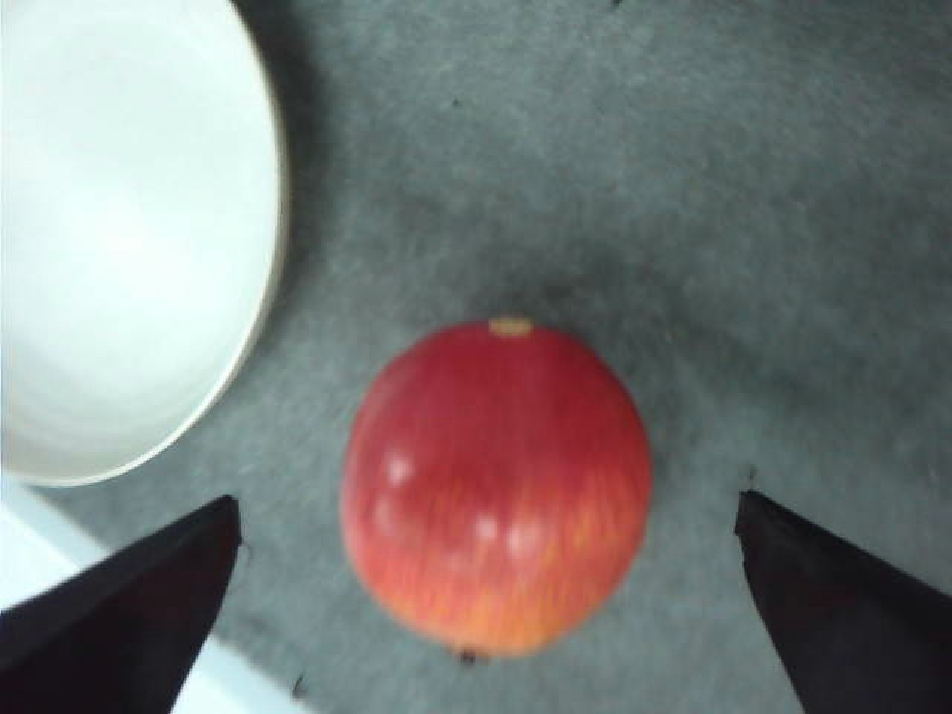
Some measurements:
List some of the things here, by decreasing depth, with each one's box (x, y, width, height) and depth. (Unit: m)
1. white bowl: [1, 0, 286, 485], 0.254 m
2. red apple: [341, 318, 311, 338], 0.138 m

